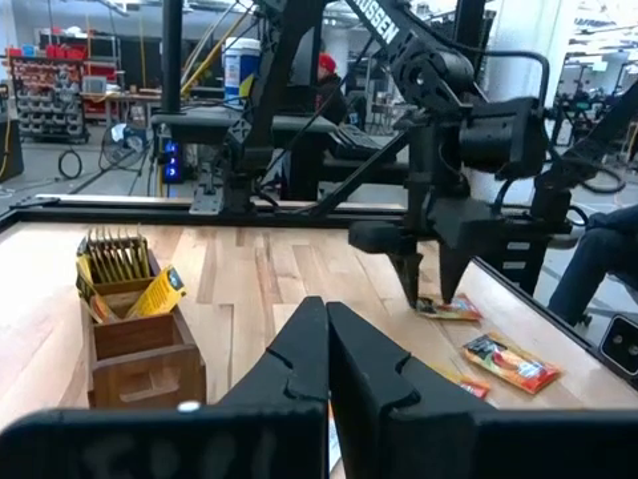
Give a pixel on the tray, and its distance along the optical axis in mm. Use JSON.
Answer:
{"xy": [141, 335], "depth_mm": 366}

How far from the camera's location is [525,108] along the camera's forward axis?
401 millimetres

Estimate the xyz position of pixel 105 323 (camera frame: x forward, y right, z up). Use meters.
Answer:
(0.352, -0.181, -0.072)

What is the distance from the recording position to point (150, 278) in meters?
0.475

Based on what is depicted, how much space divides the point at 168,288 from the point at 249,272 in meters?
0.275

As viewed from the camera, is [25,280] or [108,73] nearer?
[25,280]

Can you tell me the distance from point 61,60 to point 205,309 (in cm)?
455.7

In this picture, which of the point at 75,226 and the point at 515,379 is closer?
the point at 515,379

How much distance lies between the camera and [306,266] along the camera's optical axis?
2.275 feet

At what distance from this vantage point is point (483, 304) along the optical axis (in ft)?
2.075

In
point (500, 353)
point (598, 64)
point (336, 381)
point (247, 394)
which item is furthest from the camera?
point (598, 64)

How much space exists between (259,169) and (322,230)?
0.612ft

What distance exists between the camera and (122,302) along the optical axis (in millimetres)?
434

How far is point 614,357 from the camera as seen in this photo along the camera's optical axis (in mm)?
509

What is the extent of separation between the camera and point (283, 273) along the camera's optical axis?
666 mm

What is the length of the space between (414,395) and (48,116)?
5120mm

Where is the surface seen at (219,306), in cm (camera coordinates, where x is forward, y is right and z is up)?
(55.9, -13.1, -8.8)

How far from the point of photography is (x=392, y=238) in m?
0.530
